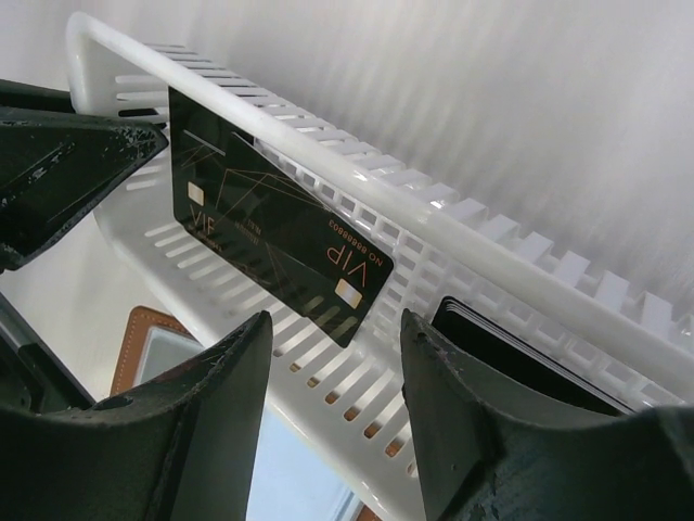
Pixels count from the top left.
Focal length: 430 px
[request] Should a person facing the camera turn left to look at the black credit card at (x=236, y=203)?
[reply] No.
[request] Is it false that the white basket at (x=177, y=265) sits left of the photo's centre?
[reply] No.
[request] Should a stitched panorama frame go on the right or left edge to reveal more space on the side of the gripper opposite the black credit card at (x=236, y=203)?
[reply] Right.
